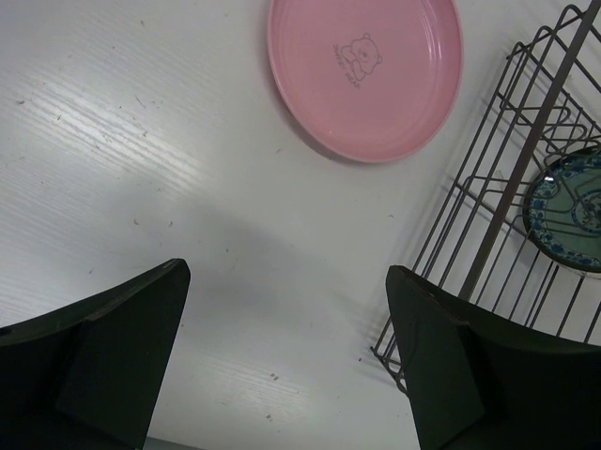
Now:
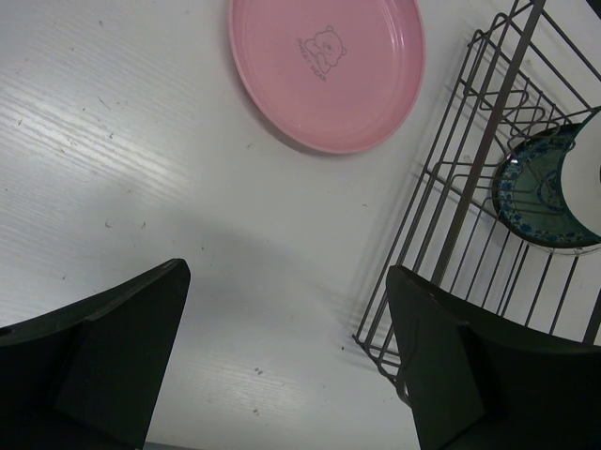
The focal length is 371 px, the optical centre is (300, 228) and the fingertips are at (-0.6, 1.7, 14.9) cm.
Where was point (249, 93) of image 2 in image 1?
[283, 97]
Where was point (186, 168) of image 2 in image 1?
[215, 169]
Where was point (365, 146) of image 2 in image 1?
[396, 157]
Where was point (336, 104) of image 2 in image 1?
[369, 112]
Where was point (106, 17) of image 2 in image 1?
[147, 17]
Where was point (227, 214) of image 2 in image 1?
[252, 217]
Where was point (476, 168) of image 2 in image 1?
[511, 185]
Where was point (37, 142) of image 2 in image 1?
[74, 137]
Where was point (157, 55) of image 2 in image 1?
[194, 56]
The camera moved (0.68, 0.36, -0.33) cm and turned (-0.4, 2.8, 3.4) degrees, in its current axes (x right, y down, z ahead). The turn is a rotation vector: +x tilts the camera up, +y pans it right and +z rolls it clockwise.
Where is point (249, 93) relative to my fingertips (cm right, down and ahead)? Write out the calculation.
Match in image 1: (283, 97)
Lens distortion: small
Corrected for the turn = (283, 97) rotated by (0.4, -2.8, -3.4) degrees = (257, 95)
Disparity in x = 257 - 249 = 8 px, too small to triangulate
Depth ≈ 29.8 cm
Right of the camera ≈ -4.1 cm
Down from the camera ≈ -11.0 cm
From the fingertips = (right, down, depth) - fingertips = (-4.1, -11.0, 29.8) - (-0.6, 1.7, 14.9) = (-3.5, -12.7, 14.9) cm
Is that point where the fingertips would close? no
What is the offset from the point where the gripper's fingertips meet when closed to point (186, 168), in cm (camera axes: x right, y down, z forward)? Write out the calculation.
Match in image 1: (215, 169)
Lens distortion: small
Corrected for the turn = (215, 169) rotated by (0.4, -2.8, -3.4) degrees = (192, 171)
Disparity in x = 192 - 186 = 6 px, too small to triangulate
Depth ≈ 30.3 cm
Right of the camera = (x - centre x) × depth / focal length = (186 - 300) × 30.3 / 371 = -9.3 cm
Down from the camera = (y - centre y) × depth / focal length = (168 - 228) × 30.3 / 371 = -4.9 cm
From the fingertips = (right, down, depth) - fingertips = (-9.3, -4.9, 30.3) - (-0.6, 1.7, 14.9) = (-8.7, -6.6, 15.4) cm
Is that point where the fingertips would close? no
